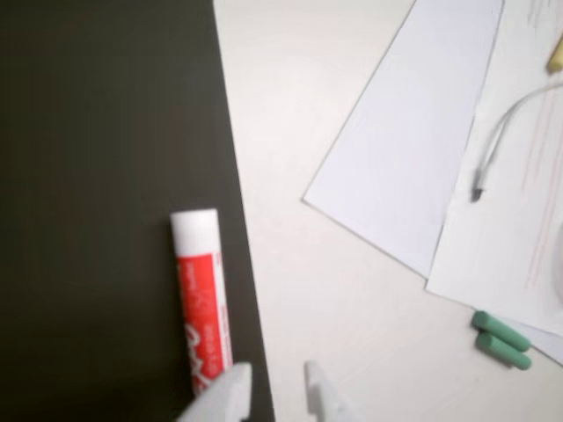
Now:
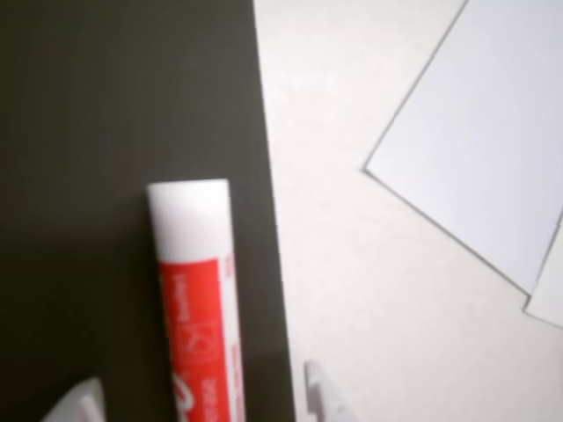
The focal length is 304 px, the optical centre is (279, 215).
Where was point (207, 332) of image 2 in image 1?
[206, 296]
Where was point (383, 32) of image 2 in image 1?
[309, 116]
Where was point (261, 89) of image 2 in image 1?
[235, 153]
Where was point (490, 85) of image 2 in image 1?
[381, 142]
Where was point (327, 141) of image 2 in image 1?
[278, 182]
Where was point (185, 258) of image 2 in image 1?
[193, 253]
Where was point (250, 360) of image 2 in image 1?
[233, 326]
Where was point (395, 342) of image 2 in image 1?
[333, 313]
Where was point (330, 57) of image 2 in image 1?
[276, 132]
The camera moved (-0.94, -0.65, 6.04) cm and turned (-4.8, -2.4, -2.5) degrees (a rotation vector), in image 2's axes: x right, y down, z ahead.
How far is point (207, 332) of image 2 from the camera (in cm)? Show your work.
Same point in image 1: (206, 296)
Lens distortion: small
With the camera's turn undone = (206, 296) rotated by (4.8, 2.4, 2.5) degrees = (218, 266)
Parallax in y = 266 - 332 = -66 px
Pixels from centre = 266 - 215 = 51 px
Depth = (focal length * move down - pixels from centre * move ahead) / parallax = (304 * (-0.65) - 51 * 6.04) / (-66) = (-197.6 - 308.04) / (-66) = -505.64 / (-66) = 7.7 cm
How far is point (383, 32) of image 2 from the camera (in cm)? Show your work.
Same point in image 1: (309, 116)
Lens distortion: small
With the camera's turn undone = (309, 116) rotated by (4.8, 2.4, 2.5) degrees = (328, 88)
Parallax in y = 88 - 32 = 56 px
Pixels from centre = 88 - 215 = -127 px
Depth = (focal length * move down - pixels from centre * move ahead) / parallax = (304 * (-0.65) - (-127) * 6.04) / 56 = (-197.6 - (-767.08)) / 56 = 569.48 / 56 = 10.2 cm
